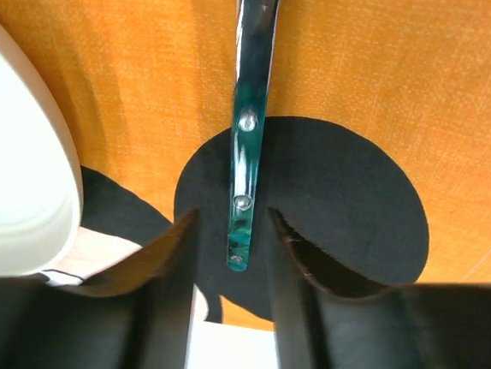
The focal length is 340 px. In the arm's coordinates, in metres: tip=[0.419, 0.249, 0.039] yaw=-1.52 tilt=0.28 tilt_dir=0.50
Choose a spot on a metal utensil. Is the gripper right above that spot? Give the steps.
Metal utensil: at (250, 120)
Spot straight below the gripper: (234, 205)
Gap right in the picture ≈ 0.006 m
Gap up in the picture ≈ 0.045 m
Picture right, in the arm's axes = (cos(yaw), sin(yaw)) = (cos(-1.52), sin(-1.52)) = (0.051, -0.999)
Picture up, in the arm's axes = (-sin(yaw), cos(yaw)) = (0.999, 0.051)
Move = gap right * picture right + gap up * picture up = 0.006 * (0.051, -0.999) + 0.045 * (0.999, 0.051) = (0.045, -0.004) m
Target = tip + move = (0.419, 0.249) + (0.045, -0.004) = (0.464, 0.245) m
Length of the move = sqrt(0.045^2 + (-0.004)^2) = 0.045 m
Lined up (within 0.02 m)? 0.045 >= 0.02, so no
